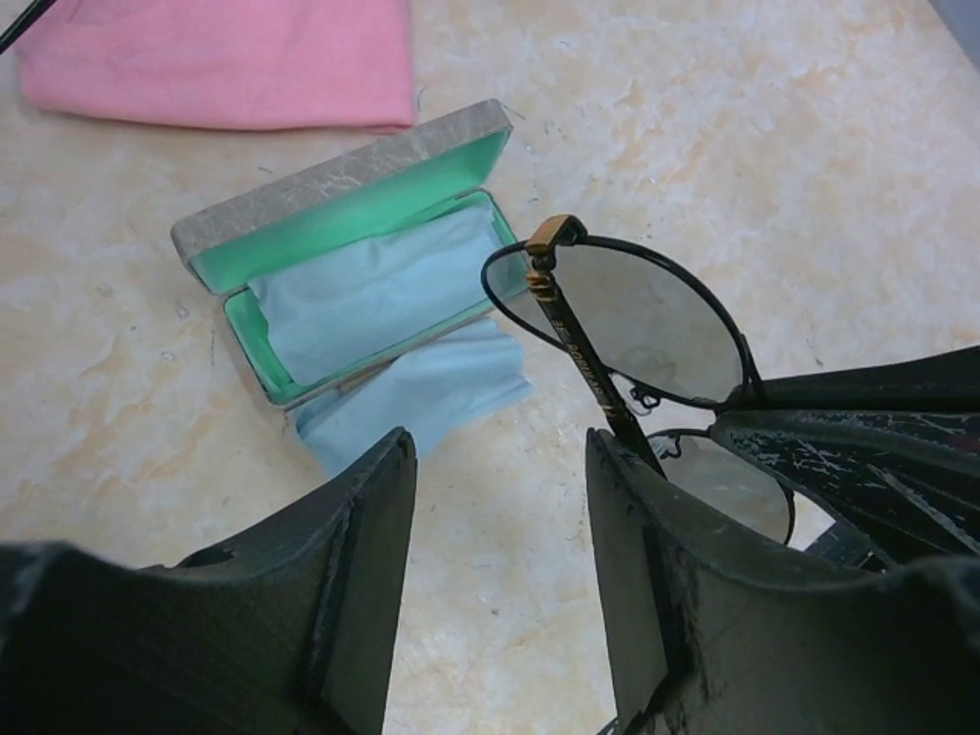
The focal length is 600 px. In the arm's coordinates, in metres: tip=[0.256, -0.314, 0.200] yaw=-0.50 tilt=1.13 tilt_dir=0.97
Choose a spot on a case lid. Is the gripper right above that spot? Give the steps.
Case lid: at (352, 198)
Spot straight below the gripper: (432, 484)
Error right in the image ~ -0.047 m
Error up in the image ~ 0.122 m
Image right, in the arm's axes = (cos(yaw), sin(yaw)) = (cos(-0.50), sin(-0.50)) = (0.878, -0.479)
Image up, in the arm's axes = (-sin(yaw), cos(yaw)) = (0.479, 0.878)
Move = error right * image right + error up * image up = -0.047 * (0.878, -0.479) + 0.122 * (0.479, 0.878) = (0.017, 0.130) m
New position = tip + move = (0.256, -0.314) + (0.017, 0.130) = (0.273, -0.184) m
Distance to move = sqrt(0.017**2 + 0.130**2) = 0.131 m
Lined up (within 0.02 m)? 0.131 >= 0.02, so no
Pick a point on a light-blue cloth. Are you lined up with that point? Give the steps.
Light-blue cloth: at (461, 375)
Spot straight below the gripper: (432, 484)
Error right in the image ~ 0.014 m
Error up in the image ~ 0.059 m
Image right, in the arm's axes = (cos(yaw), sin(yaw)) = (cos(-0.50), sin(-0.50)) = (0.878, -0.479)
Image up, in the arm's axes = (-sin(yaw), cos(yaw)) = (0.479, 0.878)
Move = error right * image right + error up * image up = 0.014 * (0.878, -0.479) + 0.059 * (0.479, 0.878) = (0.041, 0.045) m
New position = tip + move = (0.256, -0.314) + (0.041, 0.045) = (0.297, -0.269) m
Distance to move = sqrt(0.041**2 + 0.045**2) = 0.061 m
Lined up (within 0.02 m)? 0.061 >= 0.02, so no
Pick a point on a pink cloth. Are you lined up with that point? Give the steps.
Pink cloth: at (230, 65)
Spot straight below the gripper: (432, 484)
Error right in the image ~ -0.120 m
Error up in the image ~ 0.219 m
Image right, in the arm's axes = (cos(yaw), sin(yaw)) = (cos(-0.50), sin(-0.50)) = (0.878, -0.479)
Image up, in the arm's axes = (-sin(yaw), cos(yaw)) = (0.479, 0.878)
Move = error right * image right + error up * image up = -0.120 * (0.878, -0.479) + 0.219 * (0.479, 0.878) = (0.000, 0.250) m
New position = tip + move = (0.256, -0.314) + (0.000, 0.250) = (0.256, -0.064) m
Distance to move = sqrt(0.000**2 + 0.250**2) = 0.250 m
Lined up (within 0.02 m)? 0.250 >= 0.02, so no
